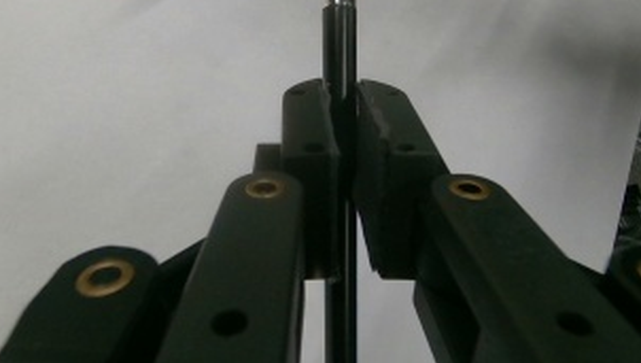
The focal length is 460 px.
Question: How far apart are pixel (75, 136) and pixel (580, 5) in real space, point to point?
Answer: 0.360 m

Question: If I'm looking through this camera, how far away is pixel (383, 344)?
Answer: 0.183 m

Question: which is deeper pixel (586, 185) or pixel (75, 136)
Answer: pixel (586, 185)

Question: Kindly provide the distance between pixel (468, 96) and pixel (109, 43).
Answer: 0.204 m

Question: So how far away from us is pixel (580, 5) in this picture?
Answer: 0.348 m

Question: From this vantage point, how far off is pixel (468, 96)?
Answer: 0.270 m

Question: What is the depth value of pixel (58, 39)?
Answer: 0.241 m

